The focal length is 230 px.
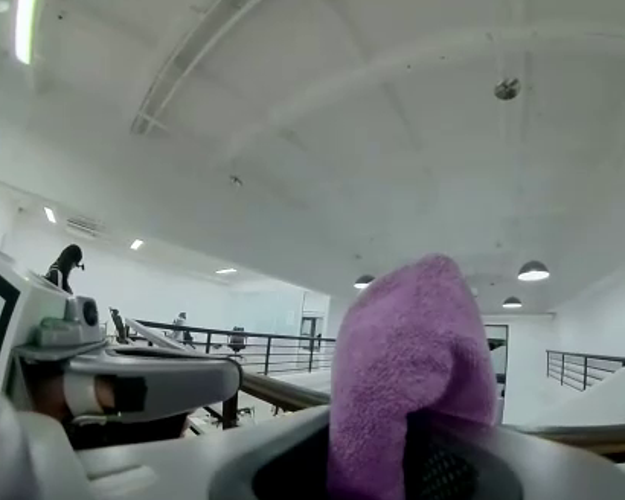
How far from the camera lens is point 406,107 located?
228.4cm

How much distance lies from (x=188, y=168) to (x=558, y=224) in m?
6.10

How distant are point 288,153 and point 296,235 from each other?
1.72 m

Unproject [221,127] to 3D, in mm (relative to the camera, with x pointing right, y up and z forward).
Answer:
(-1227, 1602, 2981)

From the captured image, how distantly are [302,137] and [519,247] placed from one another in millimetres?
4585

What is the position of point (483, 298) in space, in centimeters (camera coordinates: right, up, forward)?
(501.3, -130.1, 546.3)

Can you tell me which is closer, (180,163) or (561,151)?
(561,151)

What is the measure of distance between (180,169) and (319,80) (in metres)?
2.30

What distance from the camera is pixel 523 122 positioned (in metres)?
1.78

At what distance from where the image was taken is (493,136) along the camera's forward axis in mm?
2130

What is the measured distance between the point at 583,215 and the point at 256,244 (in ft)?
18.65

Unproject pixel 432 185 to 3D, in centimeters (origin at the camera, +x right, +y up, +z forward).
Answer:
(178.4, 106.6, 324.3)

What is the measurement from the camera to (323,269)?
5337 mm

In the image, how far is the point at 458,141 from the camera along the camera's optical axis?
2.41 m

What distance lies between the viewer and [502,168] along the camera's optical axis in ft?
8.02

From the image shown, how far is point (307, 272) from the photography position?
507.7 cm

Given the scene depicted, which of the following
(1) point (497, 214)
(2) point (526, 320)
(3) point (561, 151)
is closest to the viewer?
(3) point (561, 151)

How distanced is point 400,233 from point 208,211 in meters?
3.60

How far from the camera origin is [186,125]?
9.800 ft

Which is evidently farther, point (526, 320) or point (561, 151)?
point (526, 320)

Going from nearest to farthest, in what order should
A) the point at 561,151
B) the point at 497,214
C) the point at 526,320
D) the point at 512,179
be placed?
1. the point at 561,151
2. the point at 512,179
3. the point at 497,214
4. the point at 526,320

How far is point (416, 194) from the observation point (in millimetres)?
3519

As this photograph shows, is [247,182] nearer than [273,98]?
No
